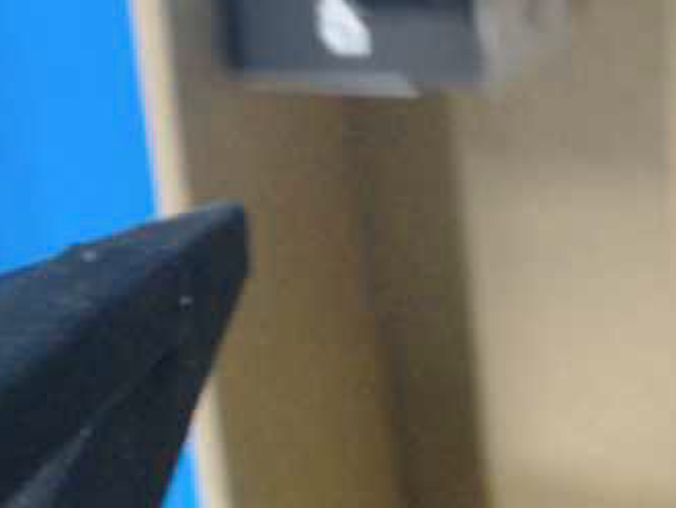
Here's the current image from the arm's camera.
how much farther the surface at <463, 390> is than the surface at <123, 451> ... 0.159m
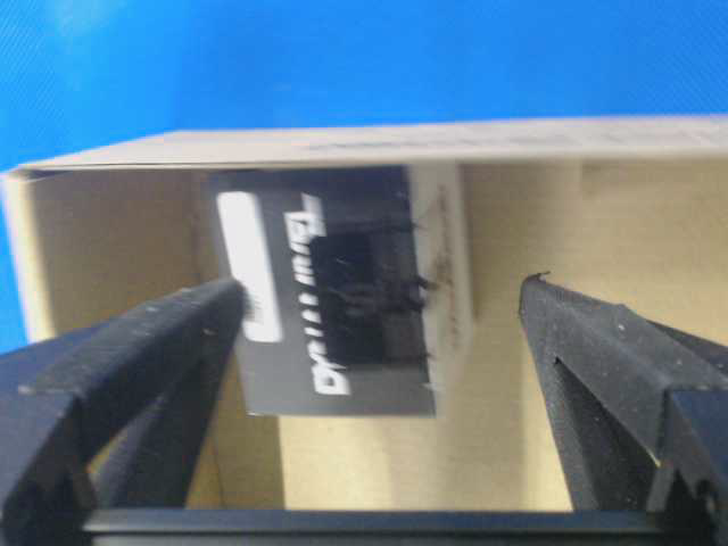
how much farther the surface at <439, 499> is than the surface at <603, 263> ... 0.034m
